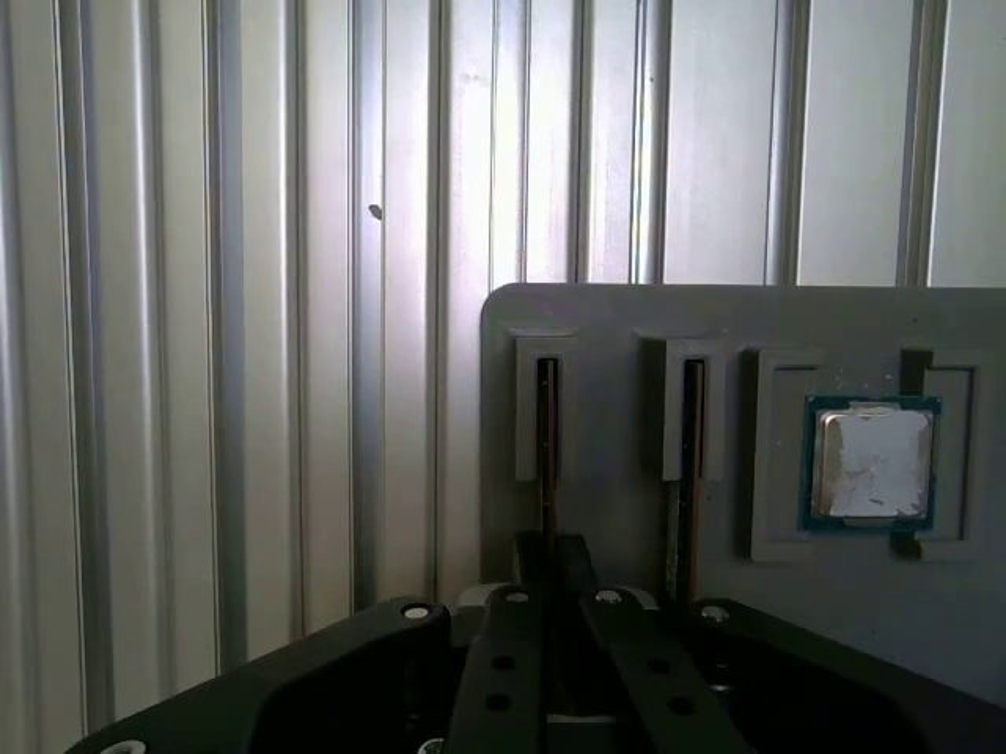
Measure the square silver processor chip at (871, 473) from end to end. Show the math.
Physical size ≈ 3.2 cm
Edges: (869, 522), (875, 404)
Size in pixels = sqrt((875 - 869)^2 + (522 - 404)^2) = 118 px
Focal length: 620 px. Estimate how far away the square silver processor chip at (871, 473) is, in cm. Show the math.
Distance from the camera = focal length * physical size / size in pixels = 620 * 3.2 / 118 = 16.8 cm
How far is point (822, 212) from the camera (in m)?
0.18
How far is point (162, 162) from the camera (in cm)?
17.1
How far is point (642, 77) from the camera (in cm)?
17.3
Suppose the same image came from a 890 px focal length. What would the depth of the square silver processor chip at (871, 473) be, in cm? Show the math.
Distance from the camera = focal length * physical size / size in pixels = 890 * 3.2 / 118 = 24.1 cm
